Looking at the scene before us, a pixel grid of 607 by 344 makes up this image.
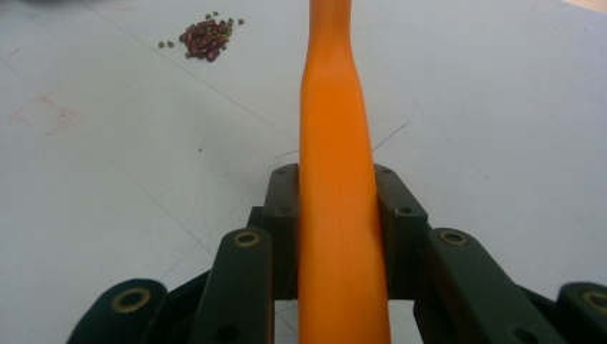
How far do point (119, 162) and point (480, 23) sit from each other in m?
0.33

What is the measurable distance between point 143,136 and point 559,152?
11.51 inches

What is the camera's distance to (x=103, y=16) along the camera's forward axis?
0.995 feet

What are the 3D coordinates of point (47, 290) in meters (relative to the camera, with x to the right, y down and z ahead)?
(-0.141, 0.066, 0.171)

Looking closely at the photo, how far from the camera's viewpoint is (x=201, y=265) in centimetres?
17.7

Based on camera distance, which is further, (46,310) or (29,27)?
(29,27)

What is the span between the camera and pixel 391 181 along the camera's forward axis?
9.5cm

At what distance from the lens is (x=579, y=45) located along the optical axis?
272mm

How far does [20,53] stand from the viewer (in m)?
0.28

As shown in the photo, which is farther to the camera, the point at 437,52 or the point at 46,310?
the point at 437,52

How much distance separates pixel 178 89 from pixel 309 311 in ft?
0.74

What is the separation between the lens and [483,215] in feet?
0.62

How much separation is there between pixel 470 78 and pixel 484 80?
11 millimetres

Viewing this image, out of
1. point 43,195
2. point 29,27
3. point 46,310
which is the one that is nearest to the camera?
point 46,310

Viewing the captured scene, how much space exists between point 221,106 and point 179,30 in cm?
10.9

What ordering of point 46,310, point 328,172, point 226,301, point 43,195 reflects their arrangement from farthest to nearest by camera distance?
1. point 43,195
2. point 46,310
3. point 328,172
4. point 226,301

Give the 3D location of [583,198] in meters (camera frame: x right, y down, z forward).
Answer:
(0.176, 0.017, 0.194)

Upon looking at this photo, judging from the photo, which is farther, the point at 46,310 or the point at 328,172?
the point at 46,310

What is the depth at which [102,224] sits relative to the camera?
0.625 feet

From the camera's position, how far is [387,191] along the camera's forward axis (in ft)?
0.29

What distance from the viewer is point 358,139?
101 mm

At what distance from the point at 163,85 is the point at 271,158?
11.7 cm

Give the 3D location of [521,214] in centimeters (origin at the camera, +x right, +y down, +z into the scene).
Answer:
(13.4, 2.6, 18.9)
